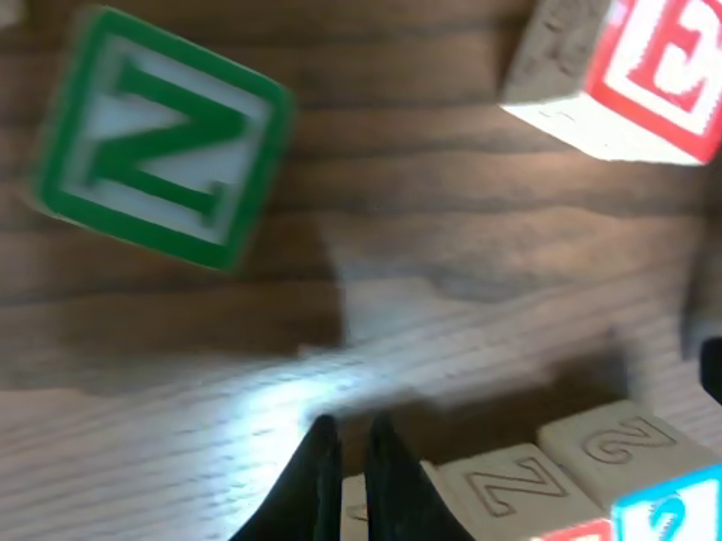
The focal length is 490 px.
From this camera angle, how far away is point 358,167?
10.7 centimetres

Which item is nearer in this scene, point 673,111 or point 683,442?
point 673,111

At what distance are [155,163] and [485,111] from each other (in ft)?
0.243

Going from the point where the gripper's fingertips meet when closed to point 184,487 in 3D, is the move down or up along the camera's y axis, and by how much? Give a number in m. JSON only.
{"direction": "down", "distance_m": 0.017}

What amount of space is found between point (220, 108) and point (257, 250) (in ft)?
0.134

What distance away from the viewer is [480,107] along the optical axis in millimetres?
111

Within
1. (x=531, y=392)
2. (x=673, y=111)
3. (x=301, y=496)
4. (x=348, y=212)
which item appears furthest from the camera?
(x=531, y=392)

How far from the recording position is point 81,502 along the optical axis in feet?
0.356

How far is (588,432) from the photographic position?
0.416 ft

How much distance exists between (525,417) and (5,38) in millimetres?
143

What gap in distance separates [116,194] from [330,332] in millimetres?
59

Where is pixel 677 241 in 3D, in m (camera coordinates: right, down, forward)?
(0.084, -0.008, 0.131)

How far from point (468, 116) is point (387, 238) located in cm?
3.3

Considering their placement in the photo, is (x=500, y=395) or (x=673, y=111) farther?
(x=500, y=395)

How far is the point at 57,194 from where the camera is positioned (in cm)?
6.7

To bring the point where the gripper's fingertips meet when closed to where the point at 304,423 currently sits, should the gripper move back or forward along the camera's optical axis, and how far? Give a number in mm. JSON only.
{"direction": "forward", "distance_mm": 22}

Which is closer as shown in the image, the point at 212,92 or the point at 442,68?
the point at 212,92

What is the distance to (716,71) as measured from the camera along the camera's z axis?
86mm

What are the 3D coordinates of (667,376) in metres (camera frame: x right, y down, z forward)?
(0.087, 0.030, 0.140)

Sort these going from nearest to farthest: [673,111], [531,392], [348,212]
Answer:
1. [673,111]
2. [348,212]
3. [531,392]

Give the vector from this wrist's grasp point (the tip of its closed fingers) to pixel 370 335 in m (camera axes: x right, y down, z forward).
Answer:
(0.005, -0.018, 0.021)

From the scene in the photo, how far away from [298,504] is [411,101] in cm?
8.3

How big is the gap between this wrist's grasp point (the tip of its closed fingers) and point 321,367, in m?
0.024

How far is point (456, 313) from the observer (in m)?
0.120

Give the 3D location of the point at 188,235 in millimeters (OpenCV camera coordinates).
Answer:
(-26, -5, 72)

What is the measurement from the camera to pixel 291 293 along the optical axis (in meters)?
0.110

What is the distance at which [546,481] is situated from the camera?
4.58 inches
